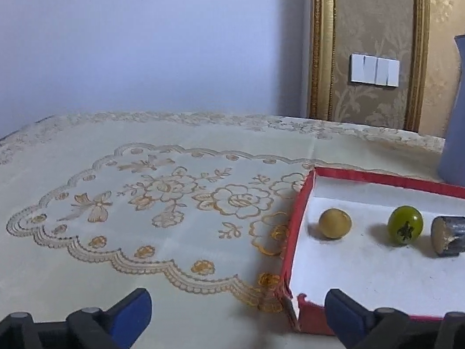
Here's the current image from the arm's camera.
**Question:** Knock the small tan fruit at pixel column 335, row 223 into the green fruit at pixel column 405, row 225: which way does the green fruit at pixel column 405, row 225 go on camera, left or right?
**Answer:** Right

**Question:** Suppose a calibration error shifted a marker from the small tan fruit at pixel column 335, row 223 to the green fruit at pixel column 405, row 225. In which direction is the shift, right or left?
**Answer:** Right

